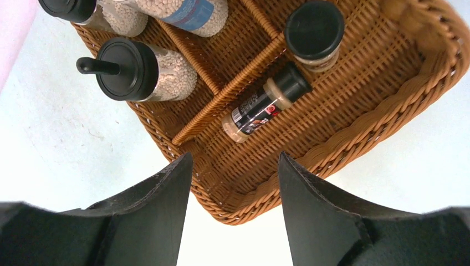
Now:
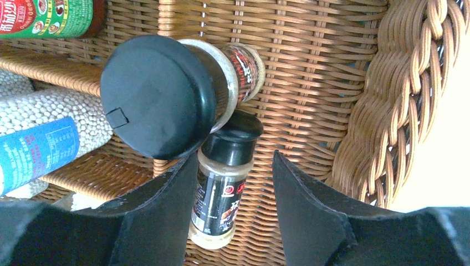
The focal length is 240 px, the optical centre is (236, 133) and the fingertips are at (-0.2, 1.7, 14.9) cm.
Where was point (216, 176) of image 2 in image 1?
[271, 95]
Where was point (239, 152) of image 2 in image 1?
[294, 91]
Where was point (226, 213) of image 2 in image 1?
[257, 121]
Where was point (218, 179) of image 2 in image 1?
[270, 97]
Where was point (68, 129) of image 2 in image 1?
[209, 11]
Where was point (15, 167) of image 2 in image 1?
[180, 13]
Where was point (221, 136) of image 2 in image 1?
[293, 75]
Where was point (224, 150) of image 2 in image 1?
[288, 84]
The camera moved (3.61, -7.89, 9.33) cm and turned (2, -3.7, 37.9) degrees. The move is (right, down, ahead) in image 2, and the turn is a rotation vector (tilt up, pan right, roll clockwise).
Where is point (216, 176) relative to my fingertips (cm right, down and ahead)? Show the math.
In image 1: (271, 95)
Lens distortion: small
Without the rotation = (271, 95) rotated by (-2, 3.7, -37.9) degrees = (257, 84)
Shift in y = 84 − 176 = -92 px
Pixels from centre = 84 − 133 = -49 px
Depth = (focal length × move down − pixels from centre × move ahead) / shift = (240 × (-7.89) − (-49) × 9.33) / (-92) = (-1893.6 − (-457.17)) / (-92) = -1436.43 / (-92) = 15.6 cm
Right of the camera = (x − centre x) × depth / focal length = (216 − 236) × 15.6 / 240 = -1.3 cm
Down from the camera = (y − centre y) × depth / focal length = (176 − 133) × 15.6 / 240 = 2.8 cm
From the fingertips = (right, down, depth) − fingertips = (-1.3, 2.8, 15.6) − (-0.2, 1.7, 14.9) = (-1.1, 1.1, 0.7) cm
If I closed now, would that point be between the fingertips? maybe
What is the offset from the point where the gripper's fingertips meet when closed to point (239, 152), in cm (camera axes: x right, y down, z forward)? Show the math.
In image 1: (294, 91)
Lens distortion: small
Without the rotation = (294, 91) rotated by (-2, 3.7, -37.9) degrees = (273, 67)
Shift in y = 67 − 152 = -85 px
Pixels from centre = 67 − 133 = -66 px
Depth = (focal length × move down − pixels from centre × move ahead) / shift = (240 × (-7.89) − (-66) × 9.33) / (-85) = (-1893.6 − (-615.78)) / (-85) = -1277.82 / (-85) = 15.0 cm
Right of the camera = (x − centre x) × depth / focal length = (239 − 236) × 15.0 / 240 = 0.2 cm
Down from the camera = (y − centre y) × depth / focal length = (152 − 133) × 15.0 / 240 = 1.2 cm
From the fingertips = (right, down, depth) − fingertips = (0.2, 1.2, 15.0) − (-0.2, 1.7, 14.9) = (0.4, -0.5, 0.1) cm
If I closed now, would that point be between the fingertips? yes
